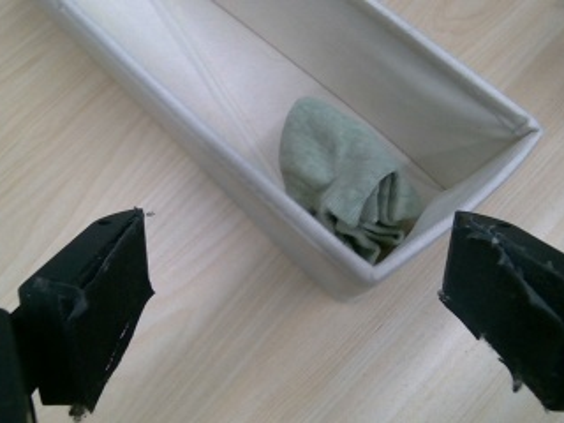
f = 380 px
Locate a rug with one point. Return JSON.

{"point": null}

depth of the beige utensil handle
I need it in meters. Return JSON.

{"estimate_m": null}

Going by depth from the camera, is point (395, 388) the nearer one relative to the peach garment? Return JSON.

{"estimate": null}

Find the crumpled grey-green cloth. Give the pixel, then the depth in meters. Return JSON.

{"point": [348, 178], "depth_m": 0.173}

